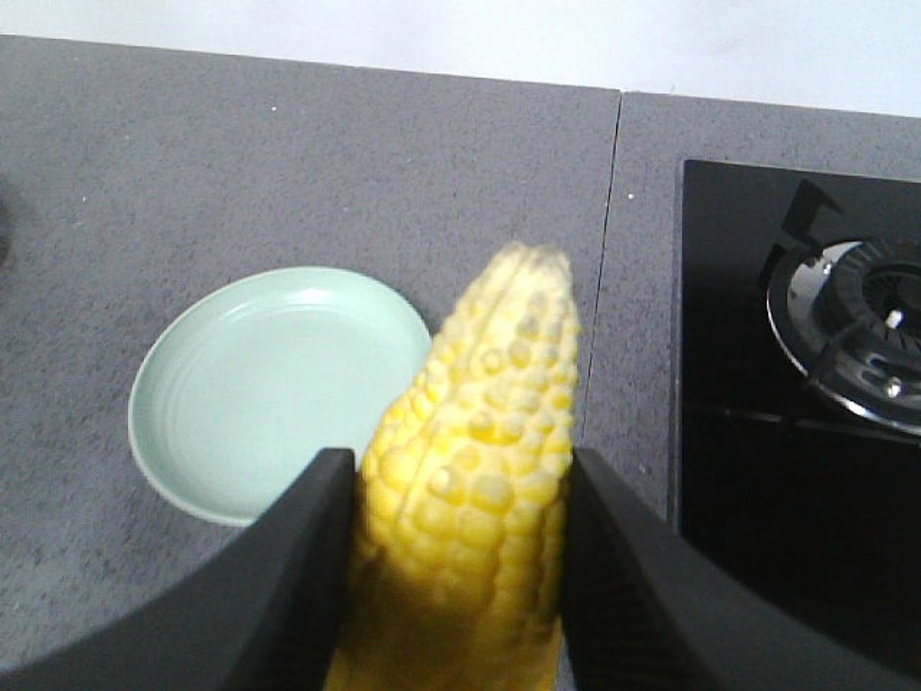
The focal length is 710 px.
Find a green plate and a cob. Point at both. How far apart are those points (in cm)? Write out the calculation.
Green plate: pixel (279, 367), depth ≈ 50.4 cm
Cob: pixel (455, 562), depth ≈ 10.0 cm
Difference in the image plane ≈ 12.6 cm
Depth difference = 50.4 - 10.0 = 40.4 cm
Total distance = sqrt(difference in the image plane^2 + depth difference^2) = sqrt(12.6^2 + 40.4^2) = 42.3 cm
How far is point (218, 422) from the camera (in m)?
0.48
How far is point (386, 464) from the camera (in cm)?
10.8
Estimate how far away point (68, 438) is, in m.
0.48
